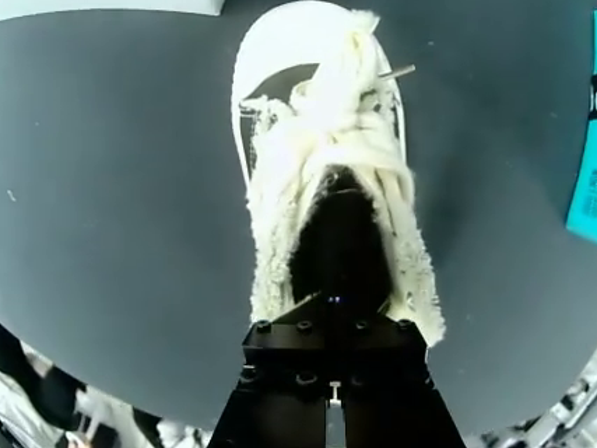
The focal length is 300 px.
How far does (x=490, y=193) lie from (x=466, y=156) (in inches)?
1.68

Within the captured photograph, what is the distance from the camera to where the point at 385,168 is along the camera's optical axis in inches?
4.01

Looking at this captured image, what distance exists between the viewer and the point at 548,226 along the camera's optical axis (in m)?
0.226

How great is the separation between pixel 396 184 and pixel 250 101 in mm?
71

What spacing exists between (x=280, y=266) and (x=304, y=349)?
3.7 cm

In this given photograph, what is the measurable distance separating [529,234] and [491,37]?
0.190 metres

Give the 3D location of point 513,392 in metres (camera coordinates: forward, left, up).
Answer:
(0.324, -0.330, -0.289)

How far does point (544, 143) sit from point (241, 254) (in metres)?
0.285

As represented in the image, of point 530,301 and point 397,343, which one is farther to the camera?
point 530,301

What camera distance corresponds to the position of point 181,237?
0.645 ft

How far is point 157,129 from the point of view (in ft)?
0.567

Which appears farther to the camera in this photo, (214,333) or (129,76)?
(214,333)

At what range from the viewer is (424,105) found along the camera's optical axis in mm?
182

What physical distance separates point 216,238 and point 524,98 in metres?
0.279

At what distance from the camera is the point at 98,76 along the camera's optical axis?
15.6cm

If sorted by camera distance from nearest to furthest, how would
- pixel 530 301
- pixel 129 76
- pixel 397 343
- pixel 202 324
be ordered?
pixel 397 343, pixel 129 76, pixel 202 324, pixel 530 301

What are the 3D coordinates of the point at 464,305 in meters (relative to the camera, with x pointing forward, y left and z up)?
(0.240, -0.153, -0.082)

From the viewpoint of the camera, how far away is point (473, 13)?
0.159 m

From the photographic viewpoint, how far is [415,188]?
0.200m

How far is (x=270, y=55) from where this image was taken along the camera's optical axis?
11.6cm

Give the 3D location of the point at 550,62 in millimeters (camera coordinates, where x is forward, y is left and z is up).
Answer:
(174, -240, 151)

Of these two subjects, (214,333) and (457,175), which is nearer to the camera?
(457,175)

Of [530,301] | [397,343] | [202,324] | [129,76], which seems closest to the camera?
[397,343]
